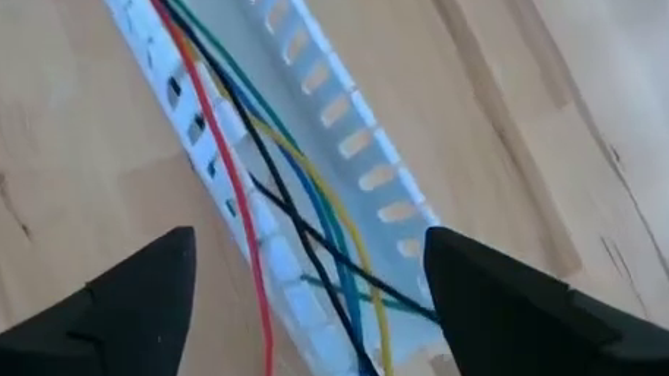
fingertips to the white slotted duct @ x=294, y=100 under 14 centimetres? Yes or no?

Yes

